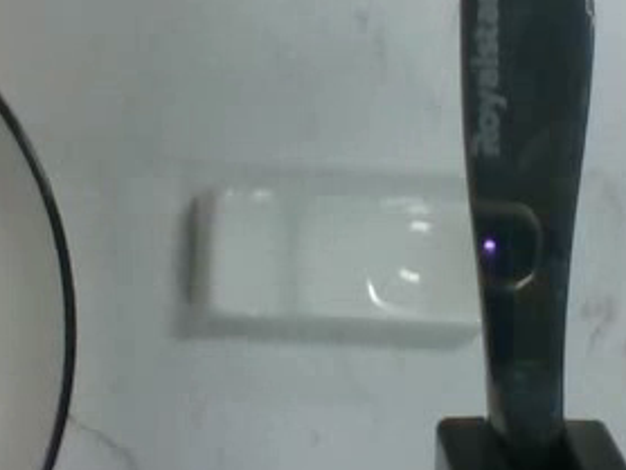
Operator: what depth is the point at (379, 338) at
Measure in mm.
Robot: 325 millimeters or so.
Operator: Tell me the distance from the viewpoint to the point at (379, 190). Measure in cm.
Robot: That's 32.7 centimeters.
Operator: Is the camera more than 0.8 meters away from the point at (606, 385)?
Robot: no
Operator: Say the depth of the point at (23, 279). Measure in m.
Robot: Close to 0.301 meters.
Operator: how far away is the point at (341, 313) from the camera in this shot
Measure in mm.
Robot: Roughly 308 millimeters from the viewpoint.
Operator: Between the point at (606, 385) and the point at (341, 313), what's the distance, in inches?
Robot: Around 2.9 inches.
